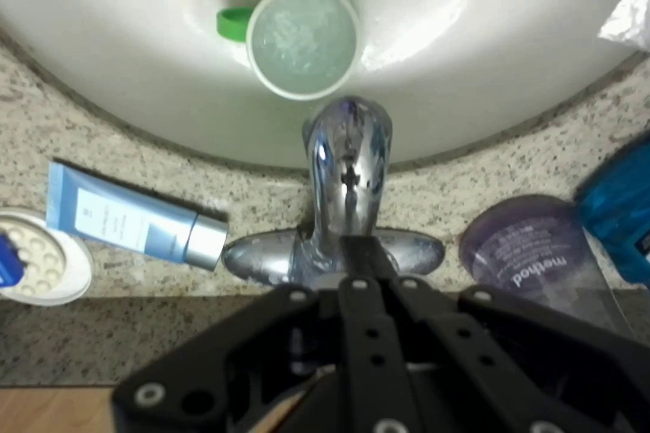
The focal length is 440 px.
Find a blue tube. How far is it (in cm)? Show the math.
Position in the image: (129, 217)
Edge pixels: (47, 192), (220, 254)
Apparent span = √((220 - 47)² + (254 - 192)²) = 184 px
Real span ≈ 11.9 cm
Distance from the camera = focal length · real span / apparent span = 440 · 11.9 / 184 = 28.5 cm
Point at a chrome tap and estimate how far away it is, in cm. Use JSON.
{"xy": [349, 168], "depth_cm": 20.1}
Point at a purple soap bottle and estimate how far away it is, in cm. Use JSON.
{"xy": [526, 252], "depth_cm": 26.8}
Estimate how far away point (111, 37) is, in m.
0.31
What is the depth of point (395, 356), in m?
0.09
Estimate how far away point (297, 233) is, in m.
0.31
